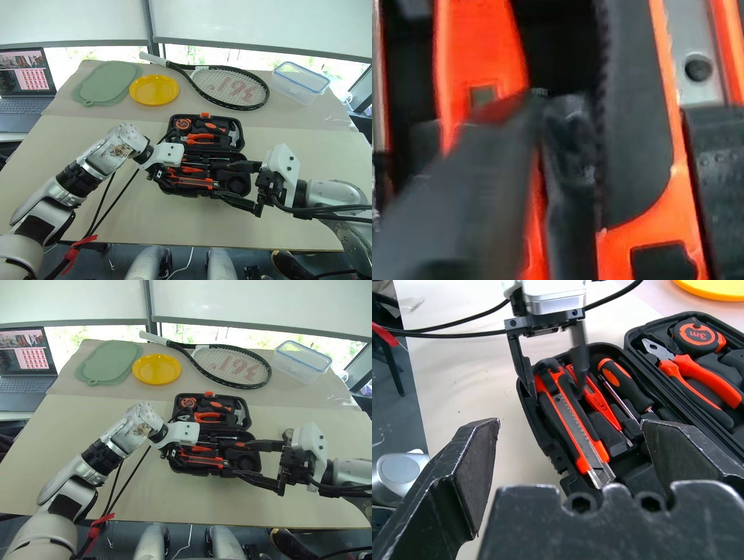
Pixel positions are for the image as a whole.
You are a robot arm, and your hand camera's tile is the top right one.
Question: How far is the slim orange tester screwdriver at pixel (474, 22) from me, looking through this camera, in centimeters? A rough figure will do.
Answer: 11 centimeters

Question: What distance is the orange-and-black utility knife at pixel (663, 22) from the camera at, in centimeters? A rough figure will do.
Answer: 10 centimeters

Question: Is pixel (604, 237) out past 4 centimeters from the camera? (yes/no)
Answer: Yes

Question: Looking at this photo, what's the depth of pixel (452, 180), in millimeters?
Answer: 82 millimeters

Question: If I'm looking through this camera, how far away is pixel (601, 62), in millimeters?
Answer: 97 millimeters

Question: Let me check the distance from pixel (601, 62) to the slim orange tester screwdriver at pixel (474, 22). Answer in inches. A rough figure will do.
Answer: 1 inch

